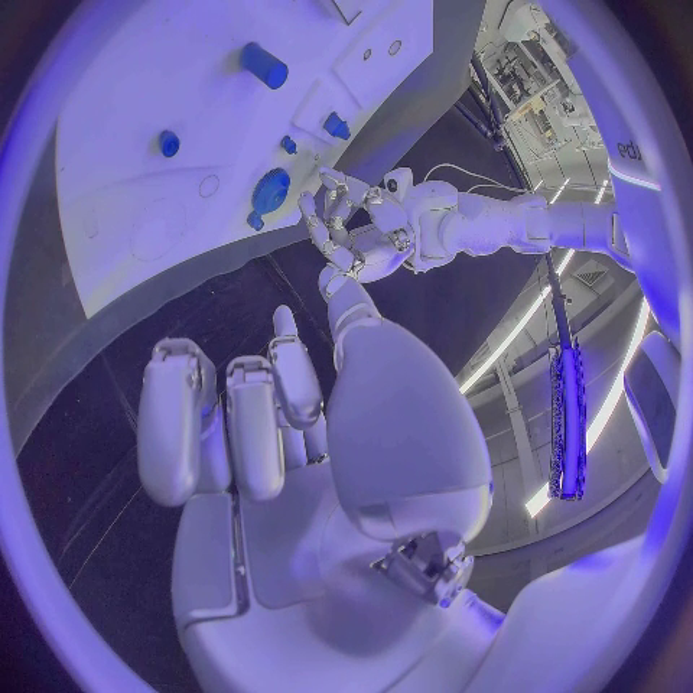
- viewer distance to pixel column 201, row 244 (centimetres): 20
- pixel column 266, row 220 z distance from camera (centimetres): 30
- pixel column 443, row 296 depth (centimetres): 82
- depth of pixel column 293, row 176 (centimetres): 25
